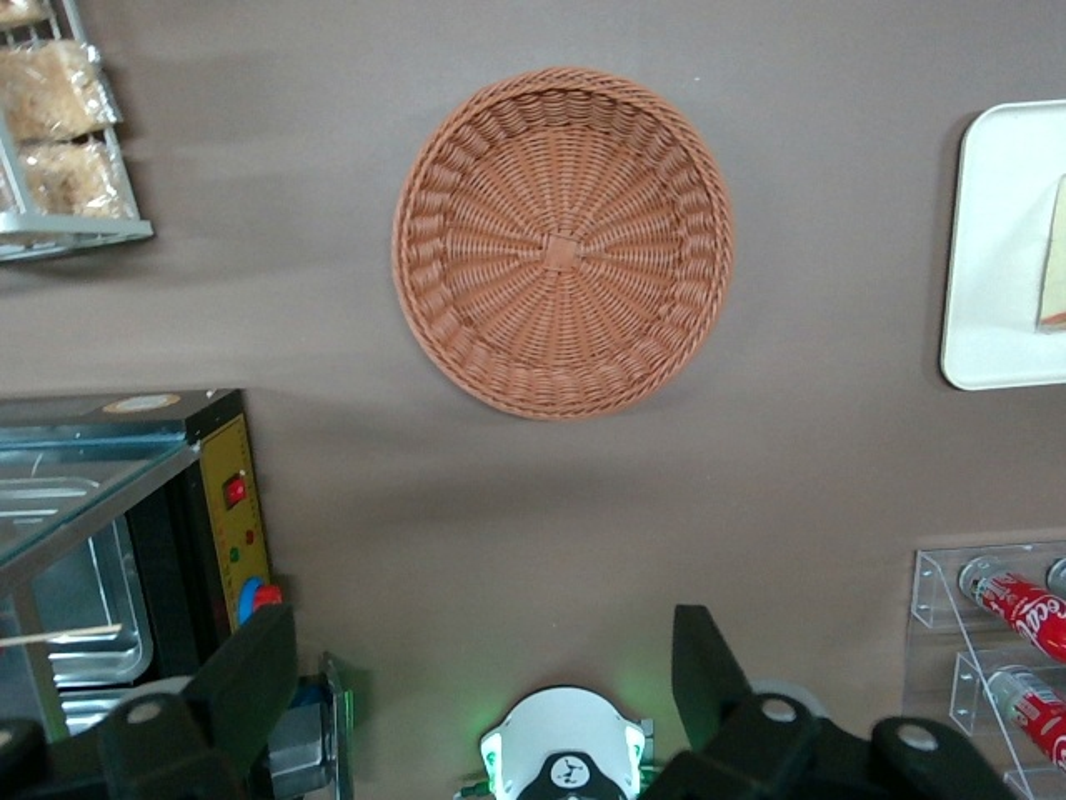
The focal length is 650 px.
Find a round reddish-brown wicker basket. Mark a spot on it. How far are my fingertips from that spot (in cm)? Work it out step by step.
Where the fingertips would meet: at (489, 615), depth ≈ 16.3 cm
Round reddish-brown wicker basket: at (563, 229), depth ≈ 59.0 cm
Ahead = object depth - fingertip depth = 59.0 - 16.3 = 42.7 cm
Right of the fingertips ≈ 3.6 cm
Down from the fingertips ≈ -21.6 cm
Straight-line distance = √(ahead² + right² + down²) = √(42.7² + 3.6² + (-21.6)²) = 48.0 cm
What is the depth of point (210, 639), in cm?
55.7
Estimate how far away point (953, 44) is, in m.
0.57
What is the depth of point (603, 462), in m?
0.66
